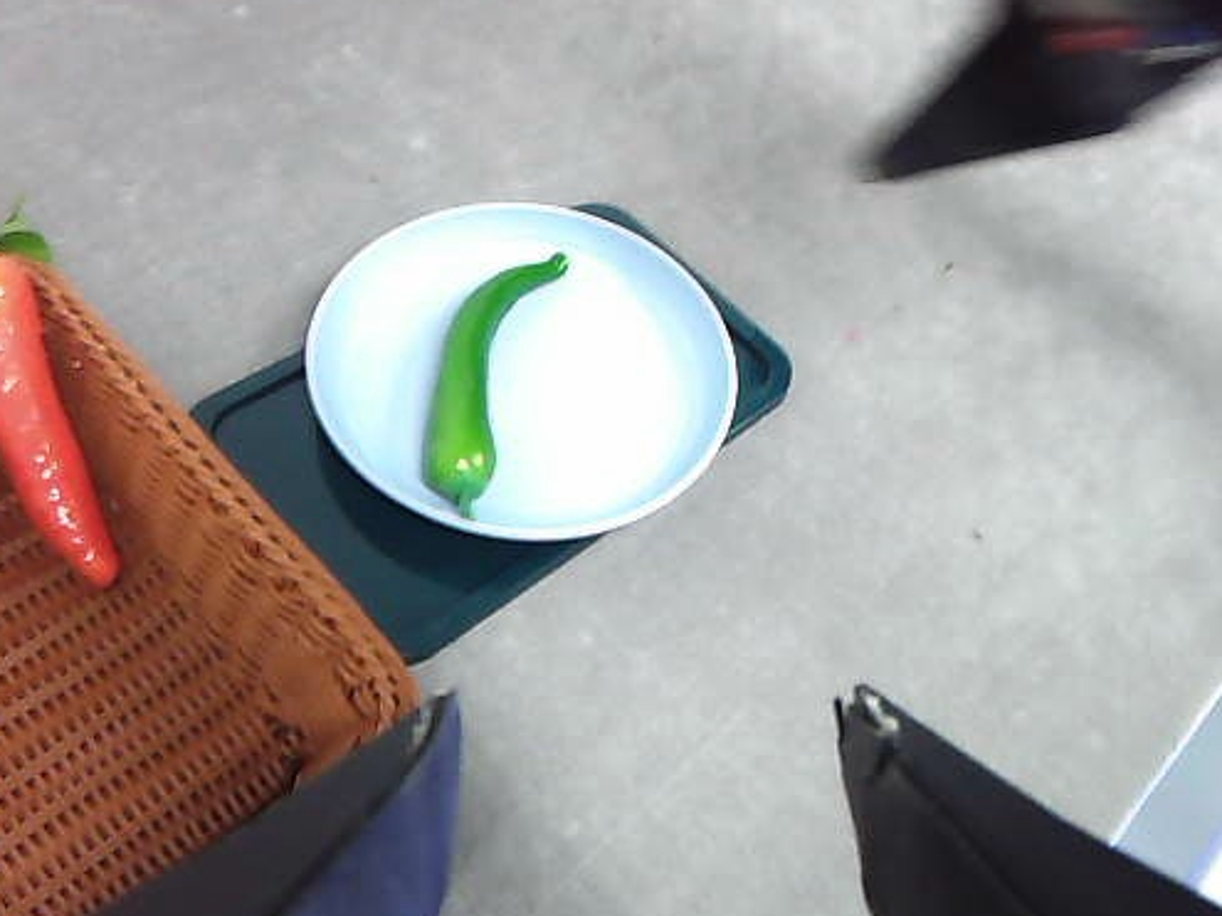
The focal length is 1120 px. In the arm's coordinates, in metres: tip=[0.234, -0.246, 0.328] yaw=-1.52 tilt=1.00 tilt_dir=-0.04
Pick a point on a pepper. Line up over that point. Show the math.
Pepper: pixel (457, 455)
Where the gripper would land: below the picture
Offset right in the picture ≈ -0.049 m
Offset up in the picture ≈ 0.252 m
Picture right, in the arm's axes = (cos(yaw), sin(yaw)) = (cos(-1.52), sin(-1.52)) = (0.051, -0.999)
Picture up, in the arm's axes = (-sin(yaw), cos(yaw)) = (0.999, 0.051)
Move = offset right · picture right + offset up · picture up = -0.049 · (0.051, -0.999) + 0.252 · (0.999, 0.051) = (0.249, 0.062) m
Goal = tip + move = (0.234, -0.246) + (0.249, 0.062) = (0.483, -0.184) m
Length of the move = √(0.249² + 0.062²) = 0.257 m
Lined up before the move (within 0.02 m)? 0.257 ≥ 0.02, so no
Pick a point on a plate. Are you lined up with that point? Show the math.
Plate: pixel (613, 364)
Where the gripper would land: below the picture
Offset right in the picture ≈ 0.021 m
Offset up in the picture ≈ 0.334 m
Picture right, in the arm's axes = (cos(yaw), sin(yaw)) = (cos(-1.52), sin(-1.52)) = (0.051, -0.999)
Picture up, in the arm's axes = (-sin(yaw), cos(yaw)) = (0.999, 0.051)
Move = offset right · picture right + offset up · picture up = 0.021 · (0.051, -0.999) + 0.334 · (0.999, 0.051) = (0.335, -0.004) m
Goal = tip + move = (0.234, -0.246) + (0.335, -0.004) = (0.569, -0.250) m
Length of the move = √(0.335² + (-0.004)²) = 0.335 m
Lined up (within 0.02 m)? 0.335 ≥ 0.02, so no
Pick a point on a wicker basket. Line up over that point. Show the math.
Wicker basket: pixel (58, 734)
Where the gripper would land: below the picture
Offset right in the picture ≈ -0.184 m
Offset up in the picture ≈ 0.124 m
Picture right, in the arm's axes = (cos(yaw), sin(yaw)) = (cos(-1.52), sin(-1.52)) = (0.051, -0.999)
Picture up, in the arm's axes = (-sin(yaw), cos(yaw)) = (0.999, 0.051)
Move = offset right · picture right + offset up · picture up = -0.184 · (0.051, -0.999) + 0.124 · (0.999, 0.051) = (0.114, 0.190) m
Goal = tip + move = (0.234, -0.246) + (0.114, 0.190) = (0.348, -0.056) m
Length of the move = √(0.114² + 0.190²) = 0.222 m
Lined up before the move (within 0.02 m)? 0.222 ≥ 0.02, so no
